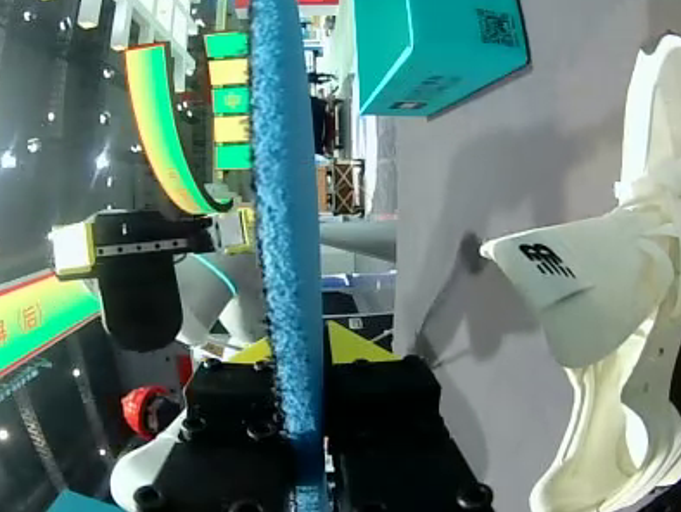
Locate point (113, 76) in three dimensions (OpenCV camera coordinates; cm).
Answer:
(-463.8, -348.4, 575.4)

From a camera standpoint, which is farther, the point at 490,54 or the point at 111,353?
the point at 111,353

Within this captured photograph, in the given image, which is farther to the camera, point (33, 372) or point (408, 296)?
point (33, 372)

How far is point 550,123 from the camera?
30.9 cm

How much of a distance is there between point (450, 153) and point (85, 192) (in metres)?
7.120

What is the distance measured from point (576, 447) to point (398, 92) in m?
0.470

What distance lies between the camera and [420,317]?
798mm

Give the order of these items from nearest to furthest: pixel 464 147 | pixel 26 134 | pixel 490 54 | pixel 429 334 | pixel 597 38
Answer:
pixel 597 38
pixel 490 54
pixel 464 147
pixel 429 334
pixel 26 134

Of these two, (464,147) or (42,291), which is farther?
(42,291)

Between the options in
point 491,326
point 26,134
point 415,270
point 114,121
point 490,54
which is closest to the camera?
point 490,54

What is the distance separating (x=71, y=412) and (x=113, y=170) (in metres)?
5.052

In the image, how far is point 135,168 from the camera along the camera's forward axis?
7023 mm

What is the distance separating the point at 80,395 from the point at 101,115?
5.630 m

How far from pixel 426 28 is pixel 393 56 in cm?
38.1

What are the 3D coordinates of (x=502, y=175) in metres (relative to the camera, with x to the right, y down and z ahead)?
(0.205, -0.094, 0.423)

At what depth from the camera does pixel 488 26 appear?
0.303 metres

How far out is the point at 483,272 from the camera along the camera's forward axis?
497mm

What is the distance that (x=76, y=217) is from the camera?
5466 mm

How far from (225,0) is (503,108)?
865.6 cm

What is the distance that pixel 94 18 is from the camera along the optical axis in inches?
181.12

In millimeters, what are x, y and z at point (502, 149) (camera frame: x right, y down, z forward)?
(206, -126, 416)

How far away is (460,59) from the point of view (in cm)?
32.7

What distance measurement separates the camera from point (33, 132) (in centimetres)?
408.2
